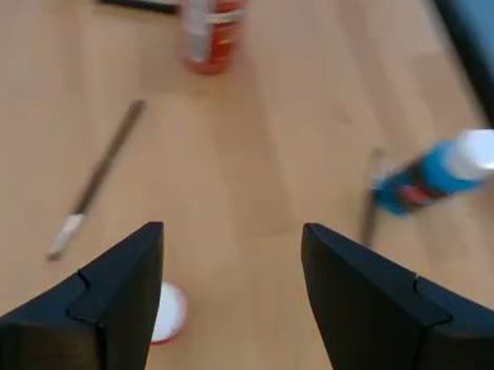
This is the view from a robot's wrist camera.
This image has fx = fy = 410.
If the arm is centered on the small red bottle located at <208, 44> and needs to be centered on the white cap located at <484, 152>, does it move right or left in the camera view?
right
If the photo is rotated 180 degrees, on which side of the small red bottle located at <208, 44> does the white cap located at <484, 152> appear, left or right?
left
